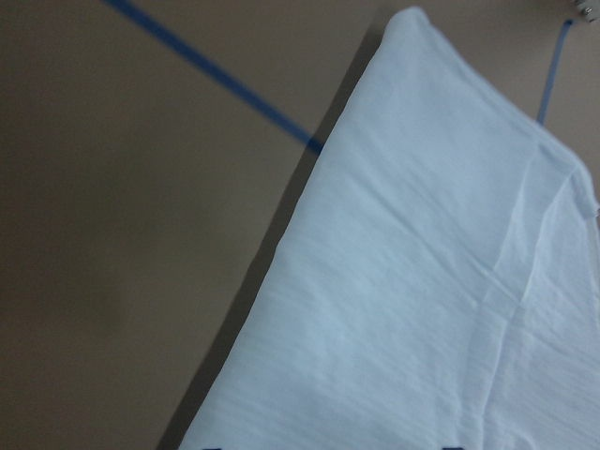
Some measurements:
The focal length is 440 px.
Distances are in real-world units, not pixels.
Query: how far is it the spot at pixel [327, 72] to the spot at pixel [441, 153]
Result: 10.7 cm
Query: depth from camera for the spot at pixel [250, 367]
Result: 23.6 cm
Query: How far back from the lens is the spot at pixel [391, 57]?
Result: 32.5 cm
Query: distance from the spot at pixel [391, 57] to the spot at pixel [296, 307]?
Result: 20.0 cm
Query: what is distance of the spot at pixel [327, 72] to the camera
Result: 29.6 cm
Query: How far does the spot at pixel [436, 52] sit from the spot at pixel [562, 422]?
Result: 31.7 cm
